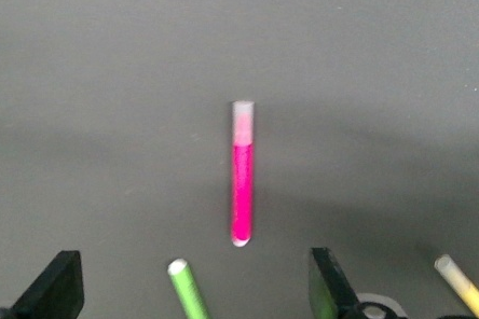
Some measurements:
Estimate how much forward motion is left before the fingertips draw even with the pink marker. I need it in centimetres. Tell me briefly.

Roughly 19.6cm.

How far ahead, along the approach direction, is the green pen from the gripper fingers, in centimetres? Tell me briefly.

I'd say 22.4cm.

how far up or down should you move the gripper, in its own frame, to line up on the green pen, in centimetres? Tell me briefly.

14.5cm down relative to the gripper axis.

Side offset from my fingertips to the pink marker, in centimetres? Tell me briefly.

For the pink marker: 2.6cm right.

